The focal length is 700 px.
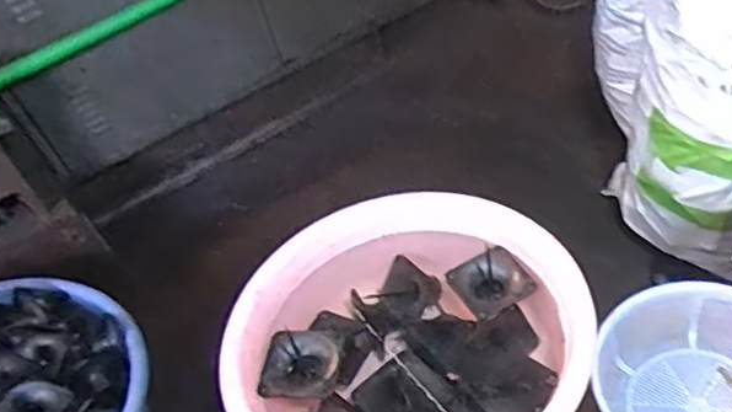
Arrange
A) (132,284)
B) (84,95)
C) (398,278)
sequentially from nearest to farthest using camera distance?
(398,278) → (84,95) → (132,284)

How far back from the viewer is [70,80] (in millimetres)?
1733

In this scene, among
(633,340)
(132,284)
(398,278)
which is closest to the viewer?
(633,340)

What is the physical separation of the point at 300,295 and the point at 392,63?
1.290 meters

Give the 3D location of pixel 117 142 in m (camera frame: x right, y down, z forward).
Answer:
(-0.596, -0.146, 1.890)

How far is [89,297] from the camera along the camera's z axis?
1541mm

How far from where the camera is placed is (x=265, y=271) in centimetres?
93.6

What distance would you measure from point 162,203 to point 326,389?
126.2cm

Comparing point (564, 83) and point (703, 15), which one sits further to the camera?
point (564, 83)

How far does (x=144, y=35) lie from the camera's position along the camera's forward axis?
1.762 m

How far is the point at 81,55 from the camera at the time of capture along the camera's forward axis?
1706mm

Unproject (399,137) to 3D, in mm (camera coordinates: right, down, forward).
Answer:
(107, -192, 2045)

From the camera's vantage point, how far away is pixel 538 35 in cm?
199.4

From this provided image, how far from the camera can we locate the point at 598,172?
6.863ft

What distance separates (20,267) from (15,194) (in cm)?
15.8

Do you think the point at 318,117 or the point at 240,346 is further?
the point at 318,117

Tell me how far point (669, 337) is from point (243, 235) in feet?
4.668

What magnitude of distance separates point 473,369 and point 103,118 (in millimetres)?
1305

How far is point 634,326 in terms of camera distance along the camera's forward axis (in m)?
0.838

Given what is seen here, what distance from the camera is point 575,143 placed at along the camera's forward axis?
2.086 meters

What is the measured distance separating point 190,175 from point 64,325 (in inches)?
24.36

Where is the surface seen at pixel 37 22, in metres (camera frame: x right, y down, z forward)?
(-0.660, -0.366, 1.641)
